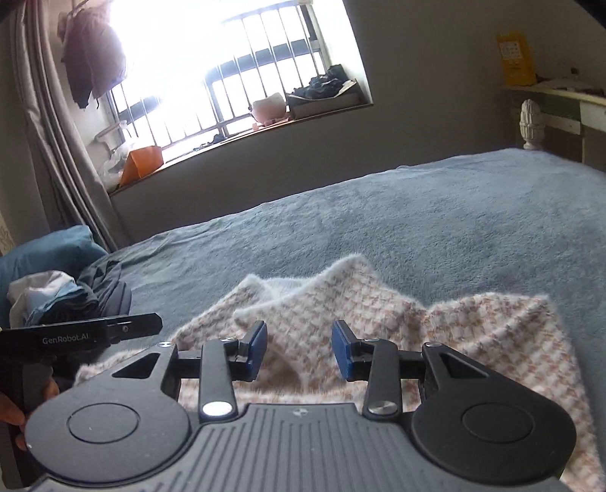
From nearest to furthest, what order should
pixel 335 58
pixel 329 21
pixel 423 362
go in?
pixel 423 362
pixel 329 21
pixel 335 58

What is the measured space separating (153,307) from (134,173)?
1.206m

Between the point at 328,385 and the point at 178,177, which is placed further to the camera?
the point at 178,177

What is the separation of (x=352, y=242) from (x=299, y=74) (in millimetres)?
1711

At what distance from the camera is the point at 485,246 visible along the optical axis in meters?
0.268

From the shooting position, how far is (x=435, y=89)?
3.256 ft

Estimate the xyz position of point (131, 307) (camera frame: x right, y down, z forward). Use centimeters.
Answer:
(-27.3, 7.8, 39.3)

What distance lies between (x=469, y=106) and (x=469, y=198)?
3.365 ft

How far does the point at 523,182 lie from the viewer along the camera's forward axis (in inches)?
14.32

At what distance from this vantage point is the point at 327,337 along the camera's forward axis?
209 millimetres

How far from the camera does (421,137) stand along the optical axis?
1.114 m

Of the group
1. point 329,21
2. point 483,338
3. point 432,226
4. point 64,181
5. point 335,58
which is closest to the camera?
point 483,338

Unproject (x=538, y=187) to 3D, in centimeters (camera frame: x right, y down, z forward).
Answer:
(39.8, -12.0, 33.5)

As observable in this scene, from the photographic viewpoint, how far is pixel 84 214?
105.0 cm

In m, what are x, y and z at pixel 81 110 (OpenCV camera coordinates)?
(-1.339, -0.906, 1.145)

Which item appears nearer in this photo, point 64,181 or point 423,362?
point 423,362

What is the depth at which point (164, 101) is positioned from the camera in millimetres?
1631

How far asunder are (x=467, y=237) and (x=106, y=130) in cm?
216.9

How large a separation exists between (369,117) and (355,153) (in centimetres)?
17.5

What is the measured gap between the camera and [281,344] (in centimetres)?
20.6

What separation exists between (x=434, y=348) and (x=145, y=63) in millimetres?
2318

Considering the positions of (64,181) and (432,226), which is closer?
(432,226)

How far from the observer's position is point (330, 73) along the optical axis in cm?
134.5
